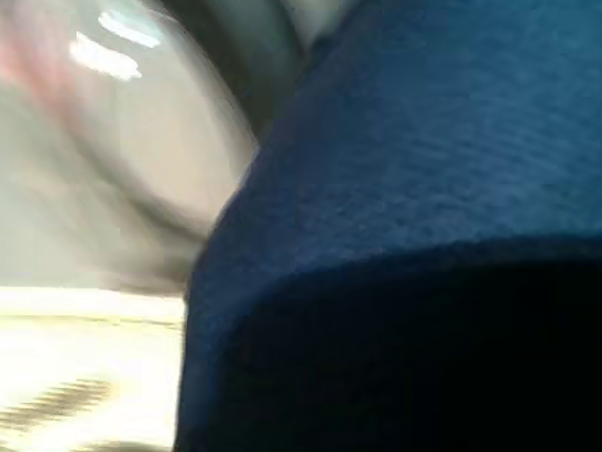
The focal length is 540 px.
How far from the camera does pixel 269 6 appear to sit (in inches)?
11.94

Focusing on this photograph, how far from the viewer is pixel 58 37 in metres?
0.369

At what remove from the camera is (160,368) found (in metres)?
0.429

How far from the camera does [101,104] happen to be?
0.374 metres

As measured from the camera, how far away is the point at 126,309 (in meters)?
0.409

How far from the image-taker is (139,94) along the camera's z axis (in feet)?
1.170
